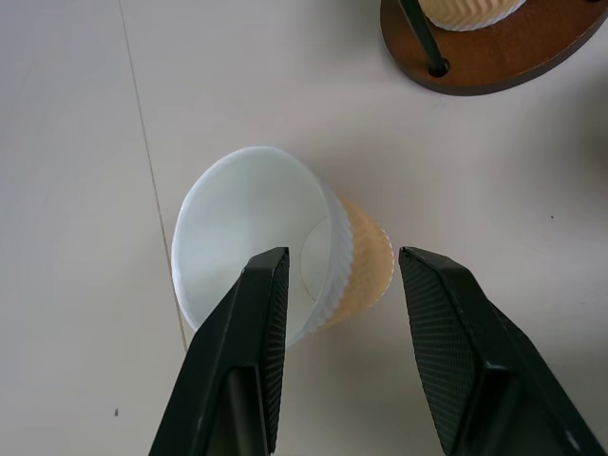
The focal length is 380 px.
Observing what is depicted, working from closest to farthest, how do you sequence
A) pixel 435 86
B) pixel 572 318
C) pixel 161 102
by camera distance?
pixel 572 318 < pixel 435 86 < pixel 161 102

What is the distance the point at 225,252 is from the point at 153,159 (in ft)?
0.605

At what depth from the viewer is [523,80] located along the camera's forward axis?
17.7cm

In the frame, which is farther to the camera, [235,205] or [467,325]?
[235,205]

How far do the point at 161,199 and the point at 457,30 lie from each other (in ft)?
0.774

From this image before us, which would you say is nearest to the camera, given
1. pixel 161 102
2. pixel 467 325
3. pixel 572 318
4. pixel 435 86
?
pixel 467 325

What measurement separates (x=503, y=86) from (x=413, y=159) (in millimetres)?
54

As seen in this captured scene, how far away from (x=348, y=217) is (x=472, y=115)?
0.098 metres

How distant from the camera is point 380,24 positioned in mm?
211

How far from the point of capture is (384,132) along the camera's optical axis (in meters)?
0.210

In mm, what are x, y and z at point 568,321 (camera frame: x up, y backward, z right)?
(-38, -158, 113)

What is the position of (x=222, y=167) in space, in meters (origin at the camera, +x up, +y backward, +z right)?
(0.026, -0.150, -0.033)

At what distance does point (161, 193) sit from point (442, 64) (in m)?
0.224

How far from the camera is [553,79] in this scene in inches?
6.85

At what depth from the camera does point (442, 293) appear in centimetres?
7.3

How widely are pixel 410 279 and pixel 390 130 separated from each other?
0.130 m

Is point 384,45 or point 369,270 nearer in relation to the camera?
point 369,270

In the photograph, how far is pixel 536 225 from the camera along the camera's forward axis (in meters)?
0.168

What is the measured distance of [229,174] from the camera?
153 mm

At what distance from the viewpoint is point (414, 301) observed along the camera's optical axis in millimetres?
95

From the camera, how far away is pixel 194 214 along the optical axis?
15.6cm

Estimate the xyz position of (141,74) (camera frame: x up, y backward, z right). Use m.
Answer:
(0.143, -0.333, -0.148)

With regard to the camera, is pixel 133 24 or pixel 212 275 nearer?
pixel 212 275
